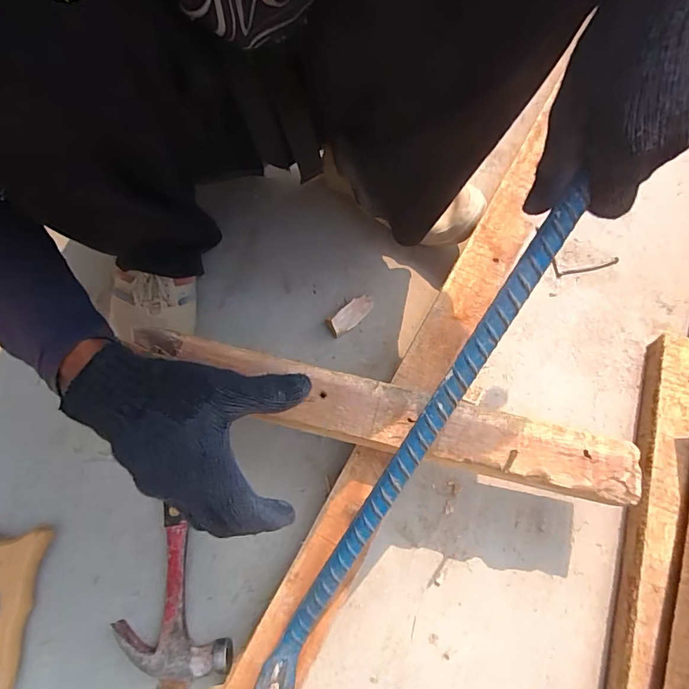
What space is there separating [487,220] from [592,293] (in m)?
0.176

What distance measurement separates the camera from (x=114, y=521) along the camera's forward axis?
0.447m

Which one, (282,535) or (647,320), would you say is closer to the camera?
(282,535)

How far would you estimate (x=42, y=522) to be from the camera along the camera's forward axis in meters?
0.436

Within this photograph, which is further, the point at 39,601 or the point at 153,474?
the point at 39,601

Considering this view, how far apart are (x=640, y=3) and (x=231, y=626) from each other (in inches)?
20.82

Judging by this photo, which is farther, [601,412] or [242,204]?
[242,204]

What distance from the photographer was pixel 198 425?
0.291 meters

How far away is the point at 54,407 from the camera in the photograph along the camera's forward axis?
48.5 centimetres

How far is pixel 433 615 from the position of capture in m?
0.420

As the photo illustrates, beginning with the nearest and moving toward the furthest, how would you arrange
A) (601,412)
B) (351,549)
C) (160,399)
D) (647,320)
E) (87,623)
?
(160,399) → (351,549) → (87,623) → (601,412) → (647,320)

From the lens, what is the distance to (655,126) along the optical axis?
247mm

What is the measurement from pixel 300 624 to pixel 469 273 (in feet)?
1.198

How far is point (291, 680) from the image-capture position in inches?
13.41

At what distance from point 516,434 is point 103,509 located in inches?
15.76

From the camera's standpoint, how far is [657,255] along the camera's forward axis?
59.8 centimetres

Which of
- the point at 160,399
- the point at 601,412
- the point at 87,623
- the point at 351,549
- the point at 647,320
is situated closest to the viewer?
the point at 160,399

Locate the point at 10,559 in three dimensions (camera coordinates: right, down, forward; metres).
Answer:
(-0.295, 0.190, 0.396)

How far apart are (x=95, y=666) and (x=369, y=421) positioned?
325mm

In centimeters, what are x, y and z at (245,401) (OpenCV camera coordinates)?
(-6.6, 3.8, 30.4)

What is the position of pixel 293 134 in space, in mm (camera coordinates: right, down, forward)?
(-43, -174, 379)

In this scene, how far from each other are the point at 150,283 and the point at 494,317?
368mm

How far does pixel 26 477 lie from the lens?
1.510 feet
